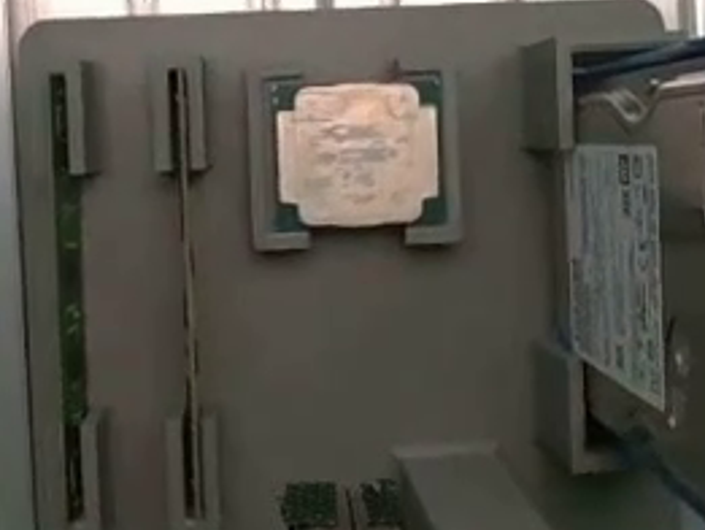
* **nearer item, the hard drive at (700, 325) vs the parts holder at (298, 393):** the hard drive
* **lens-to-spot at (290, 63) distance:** 33.3 centimeters
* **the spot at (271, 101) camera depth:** 32.6 centimeters
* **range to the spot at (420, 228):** 33.4 centimeters
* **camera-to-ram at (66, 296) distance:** 33.0 centimeters
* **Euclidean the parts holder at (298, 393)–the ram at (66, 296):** 8.0 centimeters
